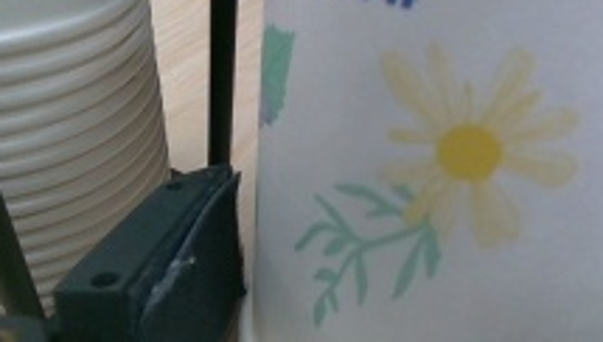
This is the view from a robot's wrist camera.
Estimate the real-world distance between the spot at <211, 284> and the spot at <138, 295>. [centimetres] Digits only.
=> 1.8
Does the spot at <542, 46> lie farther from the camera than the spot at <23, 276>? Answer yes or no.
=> no
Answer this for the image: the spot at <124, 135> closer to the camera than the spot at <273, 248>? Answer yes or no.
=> no
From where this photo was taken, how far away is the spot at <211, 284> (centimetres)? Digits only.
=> 8.7
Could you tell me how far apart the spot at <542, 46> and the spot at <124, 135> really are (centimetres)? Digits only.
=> 11.3
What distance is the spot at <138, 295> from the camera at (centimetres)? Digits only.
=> 6.9
